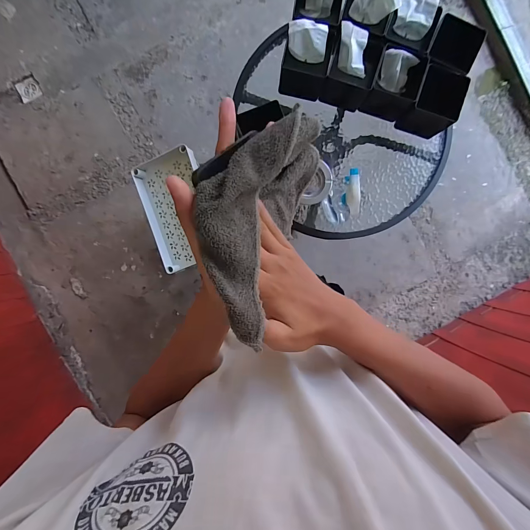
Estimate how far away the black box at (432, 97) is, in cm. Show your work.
Opposite edges: (455, 72), (417, 136)
Physical span ≈ 19.3 cm
Apparent span = √((455 − 417)² + (136 − 72)²) = 74 px
Focal length ≈ 290 px
Distance from the camera = focal length × physical span / apparent span = 290 × 19.3 / 74 = 75.6 cm
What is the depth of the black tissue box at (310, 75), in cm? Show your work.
Opposite edges: (329, 25), (310, 100)
Physical span ≈ 19.4 cm
Apparent span = √((329 − 310)² + (100 − 25)²) = 77 px
Distance from the camera = focal length × physical span / apparent span = 290 × 19.4 / 77 = 73.1 cm
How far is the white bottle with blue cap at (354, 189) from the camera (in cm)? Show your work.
Opposite edges: (353, 168), (353, 215)
Physical span ≈ 10.2 cm
Apparent span = 215 − 168 = 47 px
Distance from the camera = focal length × physical span / apparent span = 290 × 10.2 / 47 = 62.9 cm
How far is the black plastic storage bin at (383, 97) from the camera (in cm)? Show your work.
Opposite edges: (420, 57), (391, 121)
Physical span ≈ 18.0 cm
Apparent span = √((420 − 391)² + (121 − 57)²) = 70 px
Distance from the camera = focal length × physical span / apparent span = 290 × 18.0 / 70 = 74.6 cm
